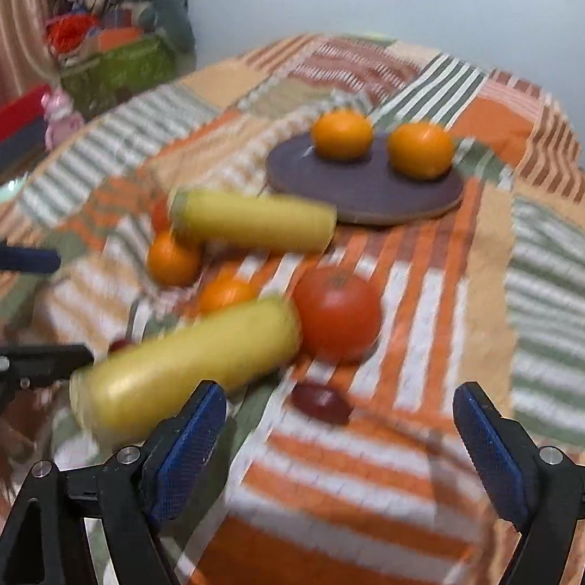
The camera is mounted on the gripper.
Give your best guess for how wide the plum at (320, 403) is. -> approximately 0.016 m
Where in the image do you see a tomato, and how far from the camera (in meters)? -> (338, 313), 0.160 m
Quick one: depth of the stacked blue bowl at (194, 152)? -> I don't see the stacked blue bowl anywhere in the frame.
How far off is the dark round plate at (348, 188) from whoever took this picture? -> approximately 0.296 m
